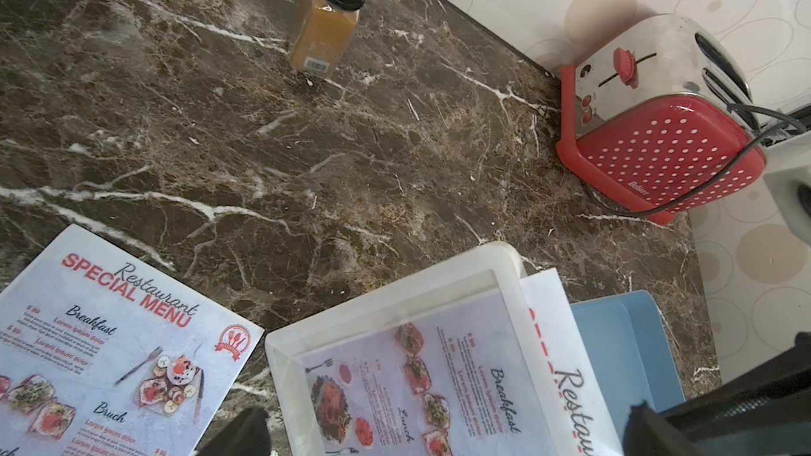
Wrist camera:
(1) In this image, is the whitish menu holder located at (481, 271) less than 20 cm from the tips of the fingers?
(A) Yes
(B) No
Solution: (A) Yes
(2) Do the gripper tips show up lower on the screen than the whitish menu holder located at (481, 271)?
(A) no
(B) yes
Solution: (B) yes
